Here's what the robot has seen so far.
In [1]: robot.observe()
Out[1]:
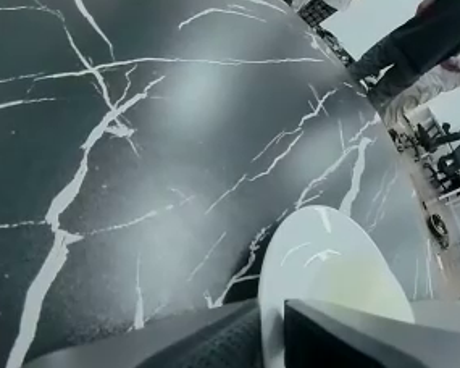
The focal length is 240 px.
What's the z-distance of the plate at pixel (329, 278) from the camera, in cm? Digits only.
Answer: 15.5
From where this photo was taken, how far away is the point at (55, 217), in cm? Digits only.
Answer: 9.3
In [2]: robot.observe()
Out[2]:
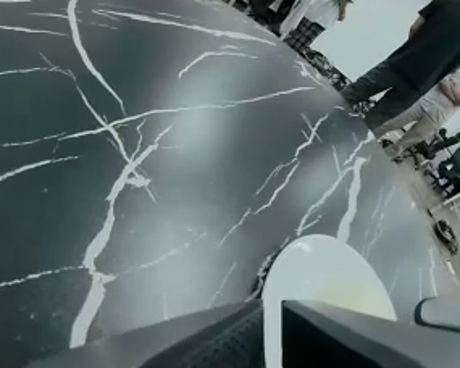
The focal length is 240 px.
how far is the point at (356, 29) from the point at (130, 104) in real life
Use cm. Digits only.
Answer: 485.8
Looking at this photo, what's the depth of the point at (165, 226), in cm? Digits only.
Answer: 14.2
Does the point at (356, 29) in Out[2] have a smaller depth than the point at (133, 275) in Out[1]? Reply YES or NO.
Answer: NO
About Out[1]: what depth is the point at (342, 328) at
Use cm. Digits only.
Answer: 7.1
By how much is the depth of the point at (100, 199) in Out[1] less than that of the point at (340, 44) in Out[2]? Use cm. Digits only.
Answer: 368.1
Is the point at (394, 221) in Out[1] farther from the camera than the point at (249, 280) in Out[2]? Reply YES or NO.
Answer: YES
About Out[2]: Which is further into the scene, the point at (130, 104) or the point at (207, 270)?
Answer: point at (130, 104)
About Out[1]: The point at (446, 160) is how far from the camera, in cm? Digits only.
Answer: 392.2
